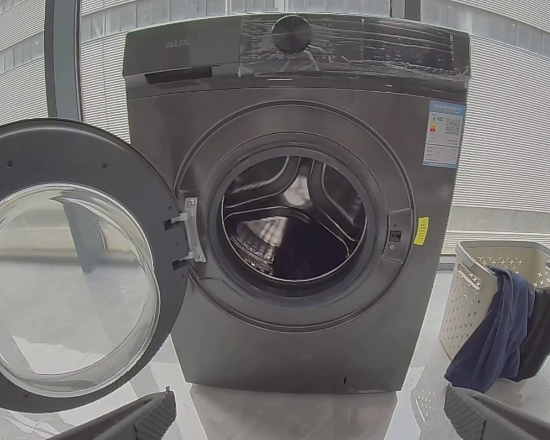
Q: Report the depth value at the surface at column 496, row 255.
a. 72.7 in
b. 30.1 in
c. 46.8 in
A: b
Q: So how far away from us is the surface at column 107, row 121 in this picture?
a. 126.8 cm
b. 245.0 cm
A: a
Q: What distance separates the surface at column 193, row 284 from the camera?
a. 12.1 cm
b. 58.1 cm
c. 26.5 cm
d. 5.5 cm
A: b
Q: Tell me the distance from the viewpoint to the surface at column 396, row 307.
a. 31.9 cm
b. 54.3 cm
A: b
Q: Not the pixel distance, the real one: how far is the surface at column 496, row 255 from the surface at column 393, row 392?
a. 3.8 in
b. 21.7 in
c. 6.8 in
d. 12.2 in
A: b
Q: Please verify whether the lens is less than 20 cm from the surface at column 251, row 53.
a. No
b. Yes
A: a
